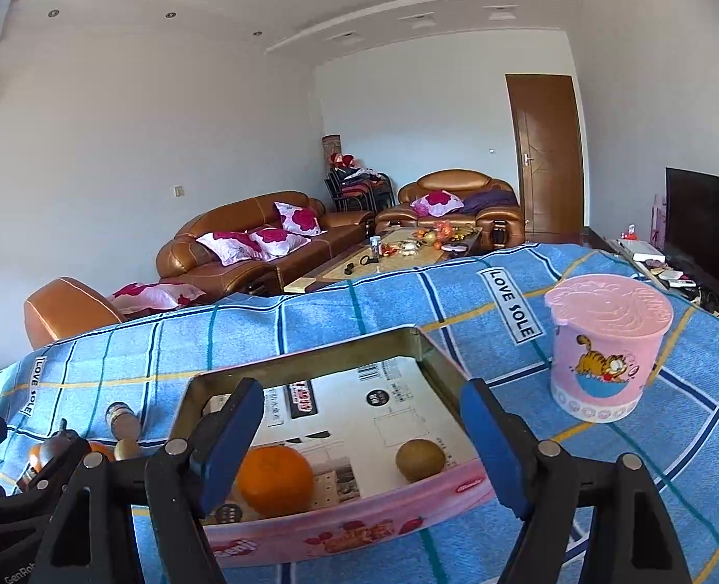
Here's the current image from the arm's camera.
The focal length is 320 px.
Depth estimate for point (x=558, y=190), please. A rough figure will do. -> It's roughly 3.3 m from the lens.
Between point (x=263, y=145) and point (x=271, y=383), how far is it? A rough figure will do. -> About 3.5 m, straight-line.
From the camera's viewpoint, is point (x=323, y=127) closer in than point (x=462, y=460)? -> No.
